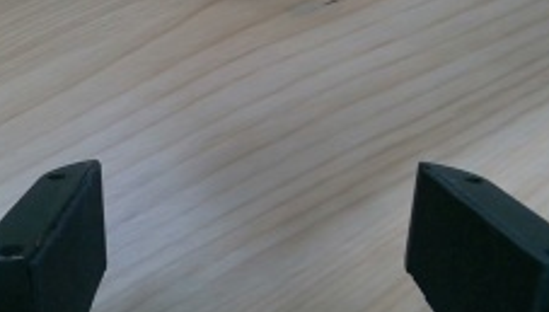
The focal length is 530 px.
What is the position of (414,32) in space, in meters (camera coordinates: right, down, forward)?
(0.043, -0.038, 0.172)

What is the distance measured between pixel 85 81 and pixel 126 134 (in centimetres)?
2.2

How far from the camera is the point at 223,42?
15.9 cm

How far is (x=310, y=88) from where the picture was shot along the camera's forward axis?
0.512 feet

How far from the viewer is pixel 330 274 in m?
0.130

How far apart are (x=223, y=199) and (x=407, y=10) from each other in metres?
0.090

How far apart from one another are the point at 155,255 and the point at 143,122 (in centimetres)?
3.8

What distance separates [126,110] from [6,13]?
5.2cm

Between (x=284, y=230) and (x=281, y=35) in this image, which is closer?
(x=284, y=230)

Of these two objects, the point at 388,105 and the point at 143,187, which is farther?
the point at 388,105

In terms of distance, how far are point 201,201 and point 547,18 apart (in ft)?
0.426

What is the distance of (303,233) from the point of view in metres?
0.134

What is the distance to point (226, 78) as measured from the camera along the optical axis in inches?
6.02

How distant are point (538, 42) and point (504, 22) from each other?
12mm

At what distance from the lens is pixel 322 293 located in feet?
0.417

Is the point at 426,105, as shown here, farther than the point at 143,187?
Yes

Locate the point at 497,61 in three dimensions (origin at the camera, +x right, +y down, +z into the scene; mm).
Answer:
(67, -29, 171)

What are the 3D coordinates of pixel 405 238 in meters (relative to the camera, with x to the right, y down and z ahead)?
(0.032, 0.021, 0.137)

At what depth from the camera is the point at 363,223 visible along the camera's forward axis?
13.8cm

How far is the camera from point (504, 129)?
15.8 centimetres

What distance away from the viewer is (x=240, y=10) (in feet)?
0.545
